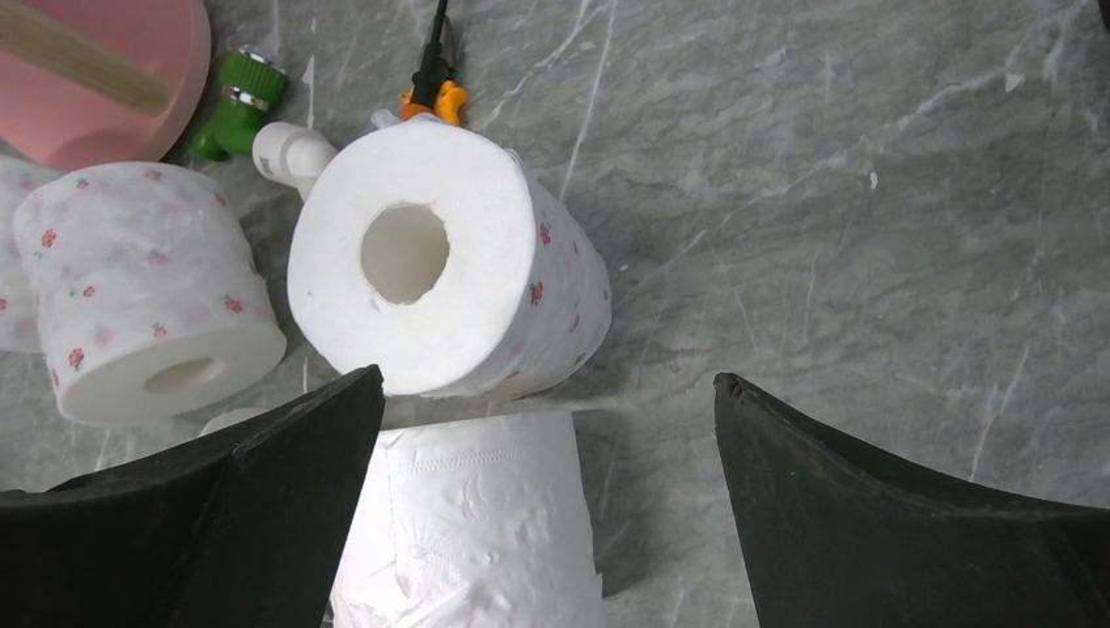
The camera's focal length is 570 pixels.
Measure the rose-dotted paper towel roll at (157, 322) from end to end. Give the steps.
Actual size ≈ 14.9 cm
Edge pixels: (116, 163), (181, 411)
Size in pixels = √((181 - 116)² + (411 - 163)²) = 256 px
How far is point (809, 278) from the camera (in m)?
0.28
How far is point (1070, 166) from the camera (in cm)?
25.2
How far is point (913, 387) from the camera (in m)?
0.26
